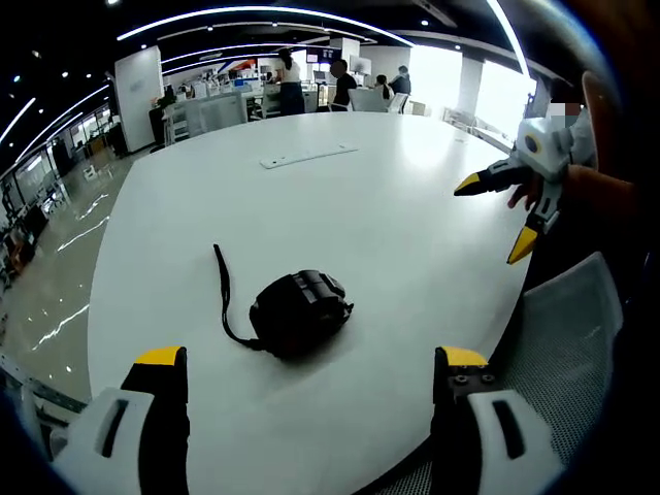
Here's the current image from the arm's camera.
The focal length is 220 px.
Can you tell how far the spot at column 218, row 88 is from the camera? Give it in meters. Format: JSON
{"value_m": 3.623}
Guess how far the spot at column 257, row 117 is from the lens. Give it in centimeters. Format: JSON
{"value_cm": 313.3}
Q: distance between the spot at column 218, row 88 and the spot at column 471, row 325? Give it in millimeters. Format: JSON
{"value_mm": 5819}
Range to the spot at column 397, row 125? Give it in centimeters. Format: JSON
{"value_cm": 104.7}
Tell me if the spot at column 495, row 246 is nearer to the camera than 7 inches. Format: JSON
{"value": false}
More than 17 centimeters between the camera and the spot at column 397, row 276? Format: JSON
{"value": true}
